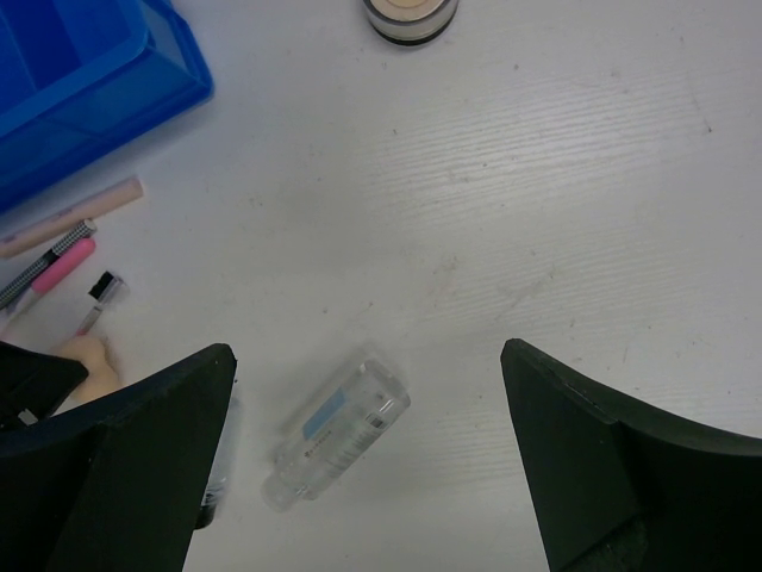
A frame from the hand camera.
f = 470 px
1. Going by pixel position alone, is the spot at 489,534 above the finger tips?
No.
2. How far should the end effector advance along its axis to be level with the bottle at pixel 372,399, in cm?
5.4 cm or so.
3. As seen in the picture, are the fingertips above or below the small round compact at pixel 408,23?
In the picture, the fingertips are below the small round compact at pixel 408,23.
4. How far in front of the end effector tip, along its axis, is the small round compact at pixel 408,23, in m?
0.224 m ahead.
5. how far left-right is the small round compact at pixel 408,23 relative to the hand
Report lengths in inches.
Estimate: 0.9 in to the right.
